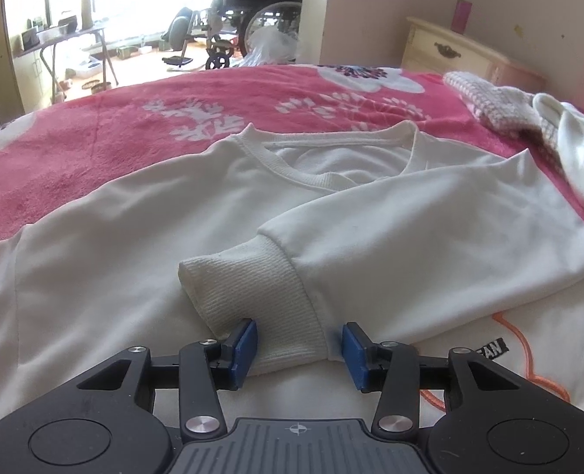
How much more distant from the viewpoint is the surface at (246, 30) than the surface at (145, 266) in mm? 1392 mm
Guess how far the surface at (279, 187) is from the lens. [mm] 241 mm
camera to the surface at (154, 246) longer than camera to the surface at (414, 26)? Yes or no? no
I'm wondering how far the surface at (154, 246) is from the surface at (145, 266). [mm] 19 mm
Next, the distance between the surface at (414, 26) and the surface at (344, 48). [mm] 358 mm
